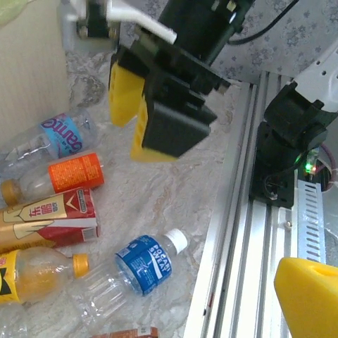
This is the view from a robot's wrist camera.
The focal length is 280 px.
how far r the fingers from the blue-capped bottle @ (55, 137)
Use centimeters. 37.8 centimeters.
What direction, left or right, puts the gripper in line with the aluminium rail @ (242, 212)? Right.
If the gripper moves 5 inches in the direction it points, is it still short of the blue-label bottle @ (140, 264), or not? Yep.
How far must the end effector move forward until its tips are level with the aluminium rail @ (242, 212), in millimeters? 305 millimeters.
